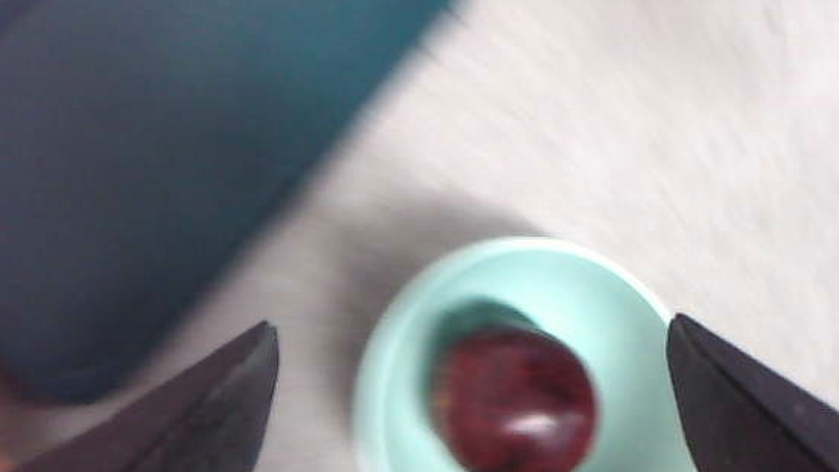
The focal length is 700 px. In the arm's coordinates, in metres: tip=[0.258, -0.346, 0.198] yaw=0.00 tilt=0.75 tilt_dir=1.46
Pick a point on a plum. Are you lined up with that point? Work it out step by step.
Plum: pixel (514, 408)
Spot straight below the gripper: (444, 396)
Offset right in the picture ~ 0.023 m
Offset up in the picture ~ -0.005 m
Picture right, in the arm's axes = (cos(yaw), sin(yaw)) = (cos(0.00), sin(0.00)) = (1.000, 0.000)
Picture up, in the arm's axes = (-sin(yaw), cos(yaw)) = (0.000, 1.000)
Move = offset right * picture right + offset up * picture up = 0.023 * (1.000, 0.000) + (-0.005) * (0.000, 1.000) = (0.023, -0.005) m
New position = tip + move = (0.258, -0.346) + (0.023, -0.005) = (0.281, -0.351) m
Length of the move = sqrt(0.023**2 + (-0.005)**2) = 0.024 m
Lined up (within 0.02 m)? 0.024 >= 0.02, so no
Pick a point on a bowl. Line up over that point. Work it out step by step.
Bowl: pixel (626, 315)
Spot straight below the gripper: (444, 396)
Offset right in the picture ~ 0.070 m
Offset up in the picture ~ 0.030 m
Picture right, in the arm's axes = (cos(yaw), sin(yaw)) = (cos(0.00), sin(0.00)) = (1.000, 0.000)
Picture up, in the arm's axes = (-sin(yaw), cos(yaw)) = (0.000, 1.000)
Move = offset right * picture right + offset up * picture up = 0.070 * (1.000, 0.000) + 0.030 * (0.000, 1.000) = (0.070, 0.030) m
New position = tip + move = (0.258, -0.346) + (0.070, 0.030) = (0.328, -0.316) m
Length of the move = sqrt(0.070**2 + 0.030**2) = 0.076 m
Lined up before the move (within 0.02 m)? 0.076 >= 0.02, so no
